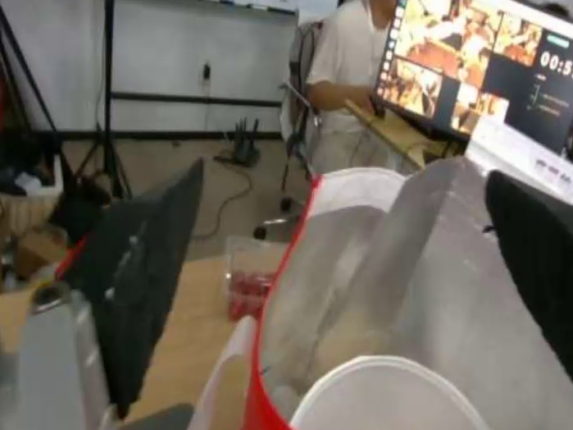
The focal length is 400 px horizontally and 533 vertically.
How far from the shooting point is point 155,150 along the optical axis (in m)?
2.856

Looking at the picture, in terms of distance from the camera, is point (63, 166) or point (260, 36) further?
point (260, 36)

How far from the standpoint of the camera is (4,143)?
1.996 metres

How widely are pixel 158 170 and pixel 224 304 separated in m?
2.164

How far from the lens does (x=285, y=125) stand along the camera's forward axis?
215.5 centimetres

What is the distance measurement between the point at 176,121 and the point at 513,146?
2811 mm

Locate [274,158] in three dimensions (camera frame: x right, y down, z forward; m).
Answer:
(-0.094, -0.343, 3.205)

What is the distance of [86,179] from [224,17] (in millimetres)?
1263

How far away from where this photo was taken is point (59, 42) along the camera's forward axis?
2.447 metres

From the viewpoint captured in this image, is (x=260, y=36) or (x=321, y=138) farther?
(x=260, y=36)

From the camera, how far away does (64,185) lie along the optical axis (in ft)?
6.717

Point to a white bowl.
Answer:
(390, 404)

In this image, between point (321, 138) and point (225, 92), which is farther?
point (225, 92)

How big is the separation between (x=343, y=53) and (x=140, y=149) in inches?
63.84

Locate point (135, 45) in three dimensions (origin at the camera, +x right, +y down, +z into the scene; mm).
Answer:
(-975, -827, 2600)

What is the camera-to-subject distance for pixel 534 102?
3.922 feet

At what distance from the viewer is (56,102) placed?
2.571 meters

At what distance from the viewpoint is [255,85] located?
3121 mm
